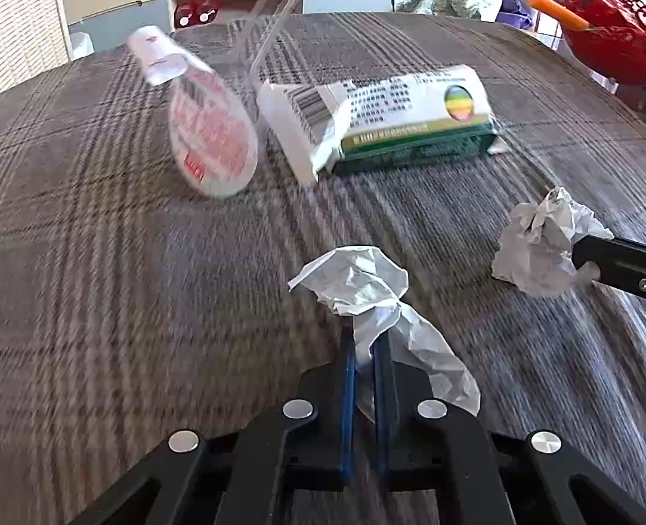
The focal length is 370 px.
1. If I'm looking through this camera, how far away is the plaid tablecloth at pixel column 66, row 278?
Somewhere near 14.3 centimetres.
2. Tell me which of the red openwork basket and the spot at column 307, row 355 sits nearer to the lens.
The spot at column 307, row 355 is closer.
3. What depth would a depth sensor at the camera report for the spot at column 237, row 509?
Depth: 5.0 centimetres.
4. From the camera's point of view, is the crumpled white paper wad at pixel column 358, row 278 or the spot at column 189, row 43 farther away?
I think the spot at column 189, row 43.
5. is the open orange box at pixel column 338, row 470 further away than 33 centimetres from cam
I can't answer that: there isn't an open orange box in the photo.
